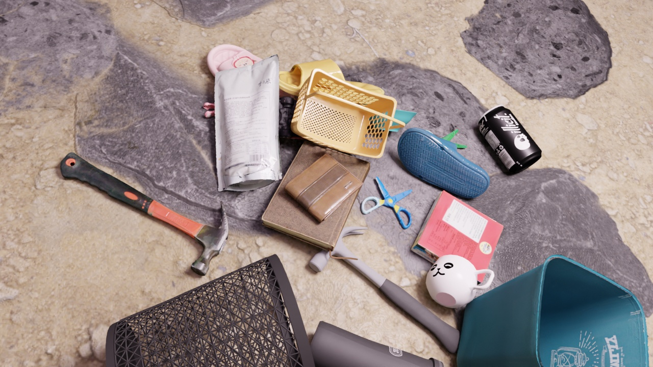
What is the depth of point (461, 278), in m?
0.81
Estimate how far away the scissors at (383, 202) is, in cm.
95.8
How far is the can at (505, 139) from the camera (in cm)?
106.5
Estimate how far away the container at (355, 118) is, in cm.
88.9
